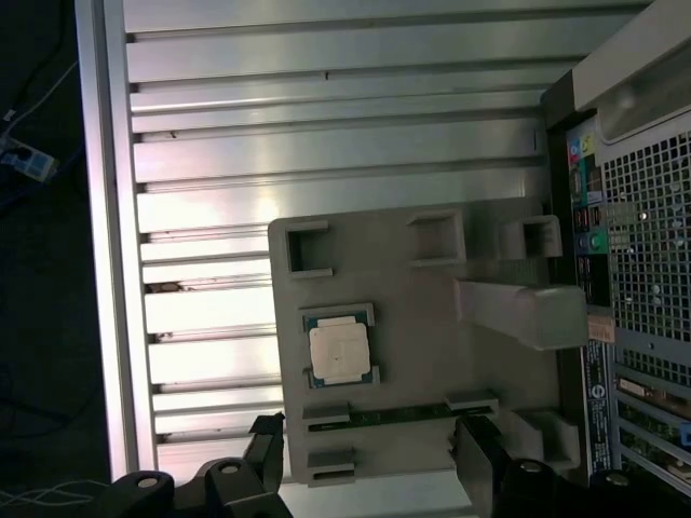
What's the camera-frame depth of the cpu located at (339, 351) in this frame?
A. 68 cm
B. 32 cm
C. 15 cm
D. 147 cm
B. 32 cm
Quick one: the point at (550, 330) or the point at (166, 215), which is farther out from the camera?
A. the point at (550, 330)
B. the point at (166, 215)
B. the point at (166, 215)
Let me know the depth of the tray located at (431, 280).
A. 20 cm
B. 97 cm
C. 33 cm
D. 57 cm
C. 33 cm
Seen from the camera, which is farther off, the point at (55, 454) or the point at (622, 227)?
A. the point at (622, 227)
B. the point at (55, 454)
B. the point at (55, 454)
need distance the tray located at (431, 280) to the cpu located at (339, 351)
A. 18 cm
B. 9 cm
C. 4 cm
B. 9 cm
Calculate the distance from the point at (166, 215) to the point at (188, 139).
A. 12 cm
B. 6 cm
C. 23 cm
B. 6 cm
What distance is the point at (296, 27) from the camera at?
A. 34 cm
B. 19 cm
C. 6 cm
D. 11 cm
A. 34 cm
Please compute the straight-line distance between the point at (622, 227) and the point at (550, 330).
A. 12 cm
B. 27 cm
A. 12 cm
